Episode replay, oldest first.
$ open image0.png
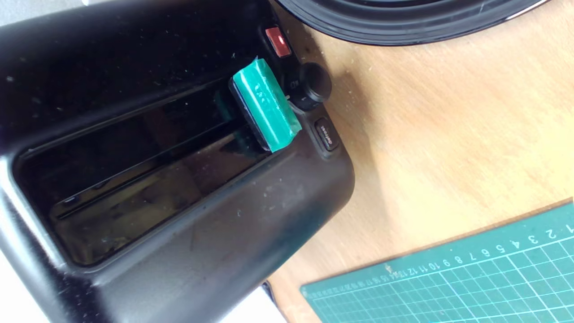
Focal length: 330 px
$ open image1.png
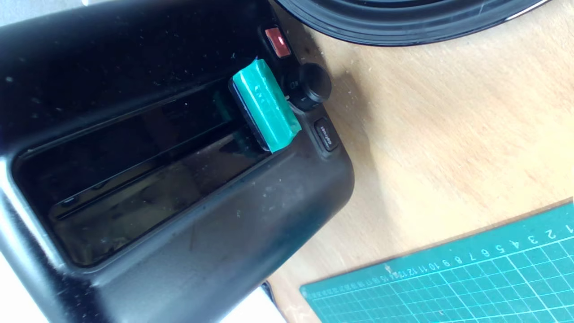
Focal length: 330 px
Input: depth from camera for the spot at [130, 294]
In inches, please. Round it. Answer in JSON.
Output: {"estimate_in": 7}
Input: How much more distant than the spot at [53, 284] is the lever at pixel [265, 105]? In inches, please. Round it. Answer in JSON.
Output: {"estimate_in": 2}
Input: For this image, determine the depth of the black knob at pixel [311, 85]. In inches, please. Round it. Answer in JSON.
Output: {"estimate_in": 10}
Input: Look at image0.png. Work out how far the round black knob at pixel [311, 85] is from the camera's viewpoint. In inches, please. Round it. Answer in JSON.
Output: {"estimate_in": 10}
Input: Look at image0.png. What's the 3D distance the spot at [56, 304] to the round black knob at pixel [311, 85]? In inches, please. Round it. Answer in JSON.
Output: {"estimate_in": 8}
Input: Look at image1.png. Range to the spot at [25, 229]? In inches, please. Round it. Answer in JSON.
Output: {"estimate_in": 6}
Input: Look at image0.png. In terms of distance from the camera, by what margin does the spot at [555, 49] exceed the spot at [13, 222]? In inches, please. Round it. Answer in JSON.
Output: {"estimate_in": 1}
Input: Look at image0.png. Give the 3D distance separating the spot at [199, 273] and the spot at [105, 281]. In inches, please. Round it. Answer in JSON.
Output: {"estimate_in": 2}
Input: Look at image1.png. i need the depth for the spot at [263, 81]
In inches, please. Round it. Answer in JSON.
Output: {"estimate_in": 9}
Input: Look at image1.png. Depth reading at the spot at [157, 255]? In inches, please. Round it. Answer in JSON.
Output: {"estimate_in": 7}
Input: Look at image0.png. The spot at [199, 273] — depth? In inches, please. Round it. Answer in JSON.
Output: {"estimate_in": 8}
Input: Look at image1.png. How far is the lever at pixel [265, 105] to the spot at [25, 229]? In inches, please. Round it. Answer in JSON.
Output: {"estimate_in": 6}
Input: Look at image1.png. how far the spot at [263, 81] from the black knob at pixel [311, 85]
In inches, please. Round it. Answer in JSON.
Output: {"estimate_in": 2}
